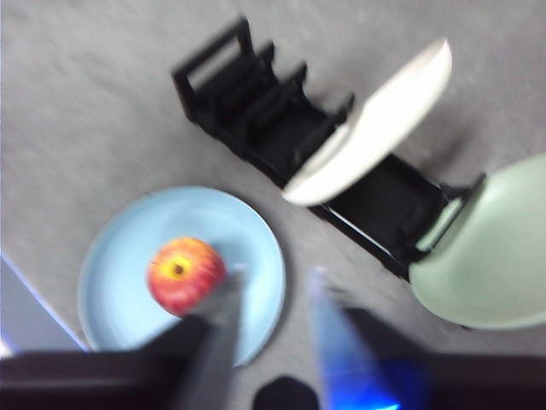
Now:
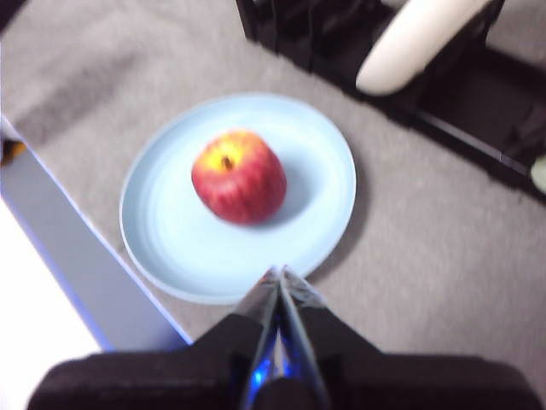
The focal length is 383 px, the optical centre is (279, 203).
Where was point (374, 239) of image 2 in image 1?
[296, 320]
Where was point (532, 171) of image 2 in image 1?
[409, 269]
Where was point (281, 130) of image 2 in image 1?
[221, 217]
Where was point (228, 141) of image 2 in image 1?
[178, 251]
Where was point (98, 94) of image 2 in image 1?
[43, 170]
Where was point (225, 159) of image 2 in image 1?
[176, 267]
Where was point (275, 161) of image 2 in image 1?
[219, 264]
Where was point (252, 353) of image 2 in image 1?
on the gripper
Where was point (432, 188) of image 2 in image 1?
[341, 274]
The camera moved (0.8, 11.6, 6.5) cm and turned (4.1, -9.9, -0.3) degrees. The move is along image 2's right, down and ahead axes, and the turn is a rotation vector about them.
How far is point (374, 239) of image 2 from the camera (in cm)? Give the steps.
Same point in image 1: (296, 320)
Lens distortion: small
With the camera's turn undone = (296, 320) rotated by (-4.1, 9.9, 0.3) degrees = (364, 354)
Disparity in y = 354 - 239 = 115 px
Pixels from centre = 354 - 203 = 151 px
Depth = (focal length × move down - pixels from centre × move ahead) / disparity = (383 × 11.6 - 151 × 6.5) / 115 = (4442.8 - 981.5) / 115 = 3461.3 / 115 = 30.1 cm
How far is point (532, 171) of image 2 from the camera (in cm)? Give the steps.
Same point in image 1: (409, 269)
Lens distortion: small
With the camera's turn undone = (409, 269) rotated by (-4.1, 9.9, 0.3) degrees = (491, 305)
Disparity in y = 305 - 171 = 134 px
Pixels from centre = 305 - 203 = 102 px
Depth = (focal length × move down - pixels from centre × move ahead) / disparity = (383 × 11.6 - 102 × 6.5) / 134 = (4442.8 - 663) / 134 = 3779.8 / 134 = 28.2 cm
